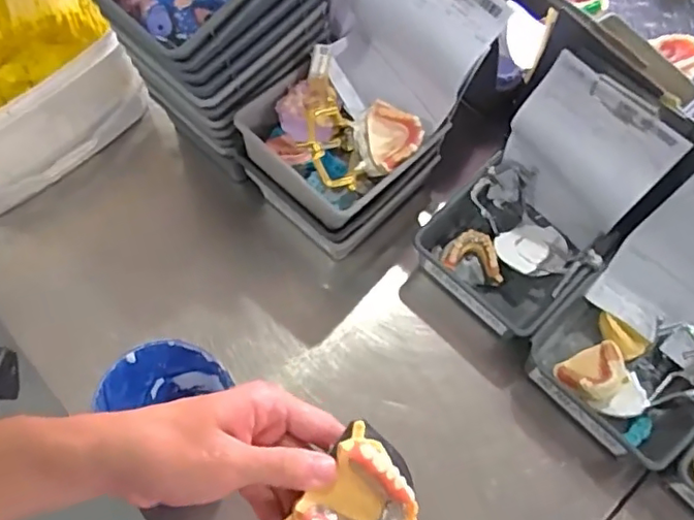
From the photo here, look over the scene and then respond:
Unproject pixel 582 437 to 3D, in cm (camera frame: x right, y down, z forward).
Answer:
(24.1, 18.2, 61.9)

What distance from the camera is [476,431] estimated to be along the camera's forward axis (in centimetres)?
62.3

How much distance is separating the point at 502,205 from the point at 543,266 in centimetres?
9.7

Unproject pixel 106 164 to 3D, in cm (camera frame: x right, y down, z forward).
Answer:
(-29.9, -11.9, 75.4)

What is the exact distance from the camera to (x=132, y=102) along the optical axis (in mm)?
727

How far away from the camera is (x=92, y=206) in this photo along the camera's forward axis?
733 mm

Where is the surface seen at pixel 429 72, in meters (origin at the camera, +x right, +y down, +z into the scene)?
(0.080, -0.183, 0.591)

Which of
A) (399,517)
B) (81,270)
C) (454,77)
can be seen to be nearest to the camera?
(399,517)

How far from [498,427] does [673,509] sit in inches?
7.70

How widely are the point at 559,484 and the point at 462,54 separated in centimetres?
42.6

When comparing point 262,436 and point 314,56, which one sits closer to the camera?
point 262,436

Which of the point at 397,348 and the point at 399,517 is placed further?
the point at 397,348

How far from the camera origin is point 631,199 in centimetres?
60.7

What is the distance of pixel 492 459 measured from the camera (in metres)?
0.61

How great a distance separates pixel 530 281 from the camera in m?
0.69

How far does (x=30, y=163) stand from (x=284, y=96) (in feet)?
0.95

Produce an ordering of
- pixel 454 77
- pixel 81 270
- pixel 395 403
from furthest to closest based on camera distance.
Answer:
1. pixel 81 270
2. pixel 395 403
3. pixel 454 77

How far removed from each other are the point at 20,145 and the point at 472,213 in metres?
0.50

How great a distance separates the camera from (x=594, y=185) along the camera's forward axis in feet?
2.08

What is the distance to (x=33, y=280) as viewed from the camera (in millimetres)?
728

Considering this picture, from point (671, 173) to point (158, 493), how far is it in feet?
1.67

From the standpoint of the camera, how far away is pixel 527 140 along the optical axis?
2.123 feet

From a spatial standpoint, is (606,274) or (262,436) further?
(606,274)
